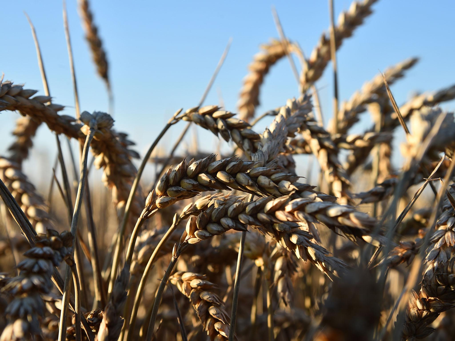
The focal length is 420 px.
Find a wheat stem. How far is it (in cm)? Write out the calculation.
Location: (130, 200)
Edge pixels: (107, 292), (178, 110)
Apparent size = sqrt((178 - 107)**2 + (292 - 110)**2) = 195 px
Physical size ~ 11.0 cm
Depth = focal length * physical size / apparent size = 420 * 11.0 / 195 = 23.7 cm
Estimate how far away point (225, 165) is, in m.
0.194
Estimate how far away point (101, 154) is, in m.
0.257
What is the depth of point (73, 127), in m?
0.249
